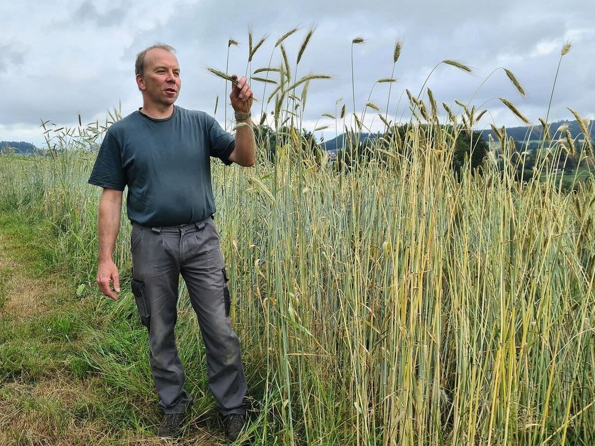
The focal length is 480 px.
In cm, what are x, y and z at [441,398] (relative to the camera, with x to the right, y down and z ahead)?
(58, 71, 195)

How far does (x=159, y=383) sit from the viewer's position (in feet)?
7.77

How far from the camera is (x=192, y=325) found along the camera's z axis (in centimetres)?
299

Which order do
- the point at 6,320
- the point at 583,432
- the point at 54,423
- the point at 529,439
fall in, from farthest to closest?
the point at 6,320 → the point at 54,423 → the point at 583,432 → the point at 529,439

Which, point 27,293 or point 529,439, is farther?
point 27,293

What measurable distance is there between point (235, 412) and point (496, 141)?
71.2 inches

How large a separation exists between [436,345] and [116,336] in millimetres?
2486

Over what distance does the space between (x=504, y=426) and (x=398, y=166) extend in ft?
3.44

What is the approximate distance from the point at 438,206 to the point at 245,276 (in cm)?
124

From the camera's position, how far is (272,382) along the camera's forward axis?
2.29 m

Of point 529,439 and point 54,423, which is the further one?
point 54,423

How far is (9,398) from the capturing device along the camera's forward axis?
2624 mm

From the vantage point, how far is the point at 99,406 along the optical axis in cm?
252

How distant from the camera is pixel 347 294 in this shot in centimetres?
198

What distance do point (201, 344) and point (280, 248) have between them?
987 millimetres

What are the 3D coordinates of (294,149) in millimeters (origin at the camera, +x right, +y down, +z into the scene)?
(-18, -458, 2961)

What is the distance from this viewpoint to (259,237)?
2.99 meters

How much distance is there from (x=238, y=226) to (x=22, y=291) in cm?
274

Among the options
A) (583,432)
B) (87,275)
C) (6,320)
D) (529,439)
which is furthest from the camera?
(87,275)

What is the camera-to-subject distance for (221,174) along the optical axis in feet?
12.3

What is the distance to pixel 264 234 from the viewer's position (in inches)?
113

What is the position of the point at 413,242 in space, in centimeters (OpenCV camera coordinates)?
(39, 7, 163)

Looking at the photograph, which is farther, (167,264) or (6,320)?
(6,320)
